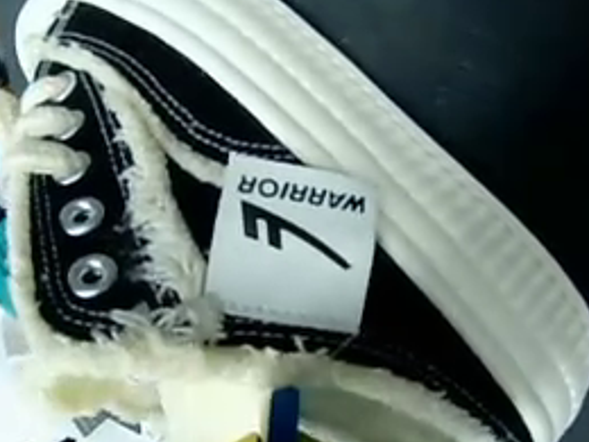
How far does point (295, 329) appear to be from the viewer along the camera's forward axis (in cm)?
9.6

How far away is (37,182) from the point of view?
112mm

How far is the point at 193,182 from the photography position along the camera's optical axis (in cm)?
11.2

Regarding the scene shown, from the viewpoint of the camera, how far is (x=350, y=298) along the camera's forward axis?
0.10 meters

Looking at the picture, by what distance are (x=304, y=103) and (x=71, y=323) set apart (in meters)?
0.07

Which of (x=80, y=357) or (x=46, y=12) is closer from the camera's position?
(x=80, y=357)

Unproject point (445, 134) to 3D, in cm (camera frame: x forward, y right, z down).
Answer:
(11.8, 3.9, -2.3)

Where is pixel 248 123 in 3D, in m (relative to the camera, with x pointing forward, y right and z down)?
(0.116, -0.011, -0.024)

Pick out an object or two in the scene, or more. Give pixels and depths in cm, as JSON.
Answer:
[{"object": "shoe", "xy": [284, 243], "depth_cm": 10.0}]

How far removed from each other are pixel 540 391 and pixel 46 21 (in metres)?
0.19

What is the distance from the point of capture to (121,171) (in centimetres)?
11.4

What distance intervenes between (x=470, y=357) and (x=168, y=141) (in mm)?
89

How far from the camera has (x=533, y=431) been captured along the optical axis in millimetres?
93

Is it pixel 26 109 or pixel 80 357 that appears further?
pixel 26 109

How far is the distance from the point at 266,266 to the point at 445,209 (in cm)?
4.3

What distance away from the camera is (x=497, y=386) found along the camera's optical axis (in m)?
0.09

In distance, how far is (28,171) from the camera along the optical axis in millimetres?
114
